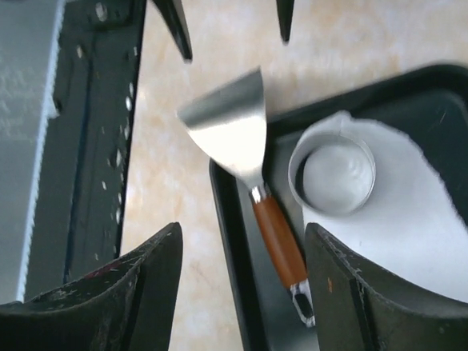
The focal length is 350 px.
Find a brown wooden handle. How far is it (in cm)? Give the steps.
Pixel: (274, 229)
Endpoints: (263, 198), (296, 282)
Apparent size = sqrt((296 - 263)^2 + (282 - 198)^2) = 90 px
Actual size: about 7.5 cm
Distance from the camera = focal length * actual size / apparent size = 350 * 7.5 / 90 = 29.2 cm
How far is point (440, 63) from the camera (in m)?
0.28
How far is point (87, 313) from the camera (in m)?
0.06
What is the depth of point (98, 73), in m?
0.41
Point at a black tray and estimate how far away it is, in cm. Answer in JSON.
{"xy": [438, 101], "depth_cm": 29.4}
